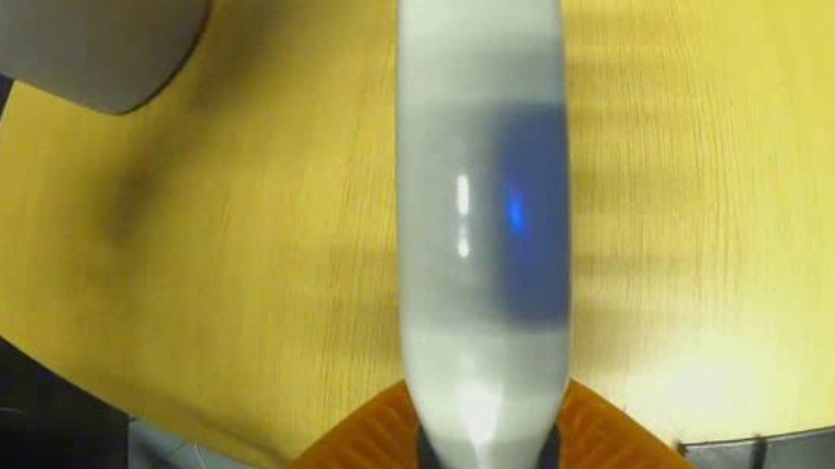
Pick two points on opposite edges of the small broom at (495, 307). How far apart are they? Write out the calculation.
Physical span ≈ 3.6 cm
Edge pixels: (400, 307), (569, 307)
Span in the image = 569 - 400 = 169 px
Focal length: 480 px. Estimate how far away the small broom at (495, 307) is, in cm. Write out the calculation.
Depth = focal length · physical span / span in the image = 480 · 3.6 / 169 = 10.2 cm
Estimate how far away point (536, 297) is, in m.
0.095
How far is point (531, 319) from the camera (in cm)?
9.4
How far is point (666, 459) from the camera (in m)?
0.087
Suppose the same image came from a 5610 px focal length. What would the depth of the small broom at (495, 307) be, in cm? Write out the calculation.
Depth = focal length · physical span / span in the image = 5610 · 3.6 / 169 = 119.5 cm
